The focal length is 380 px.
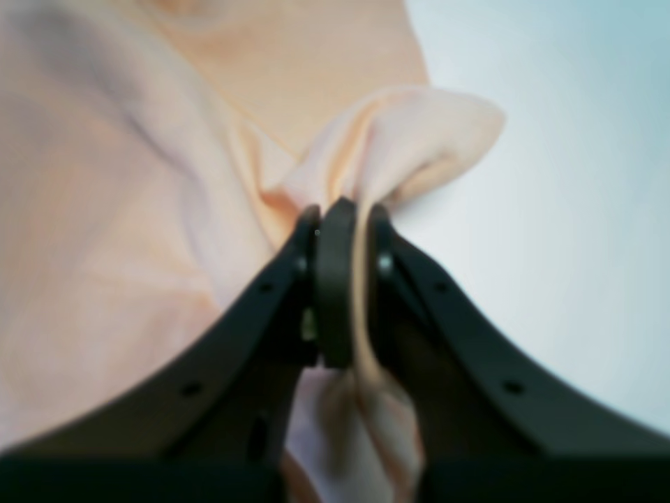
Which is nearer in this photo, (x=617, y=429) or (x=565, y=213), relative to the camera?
(x=617, y=429)

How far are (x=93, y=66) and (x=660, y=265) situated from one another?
0.310 metres

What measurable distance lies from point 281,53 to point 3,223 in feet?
0.529

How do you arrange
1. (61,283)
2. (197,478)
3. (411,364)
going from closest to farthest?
(197,478)
(411,364)
(61,283)

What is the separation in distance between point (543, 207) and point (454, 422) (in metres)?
0.165

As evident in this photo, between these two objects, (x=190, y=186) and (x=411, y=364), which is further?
(x=190, y=186)

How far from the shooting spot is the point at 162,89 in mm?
195

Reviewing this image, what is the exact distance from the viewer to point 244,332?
0.236ft

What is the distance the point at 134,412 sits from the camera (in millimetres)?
55

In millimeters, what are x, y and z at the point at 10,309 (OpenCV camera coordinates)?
(-141, 26, 173)

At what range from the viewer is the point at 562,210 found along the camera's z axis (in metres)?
0.195

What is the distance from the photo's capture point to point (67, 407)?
166 mm

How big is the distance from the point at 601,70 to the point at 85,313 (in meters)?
0.303

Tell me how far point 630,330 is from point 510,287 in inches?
2.57

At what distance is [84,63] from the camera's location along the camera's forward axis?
0.200 meters

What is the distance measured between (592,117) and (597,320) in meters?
0.115

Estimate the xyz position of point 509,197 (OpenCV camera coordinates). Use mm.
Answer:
(92, -28, 195)

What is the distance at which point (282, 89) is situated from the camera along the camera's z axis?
21.4 centimetres

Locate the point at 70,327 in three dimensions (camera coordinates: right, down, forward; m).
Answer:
(-0.115, 0.033, 0.173)

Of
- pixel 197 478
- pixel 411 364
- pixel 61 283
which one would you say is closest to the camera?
pixel 197 478

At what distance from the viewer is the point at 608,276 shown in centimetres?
18.9

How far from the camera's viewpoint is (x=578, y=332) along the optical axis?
0.599 ft
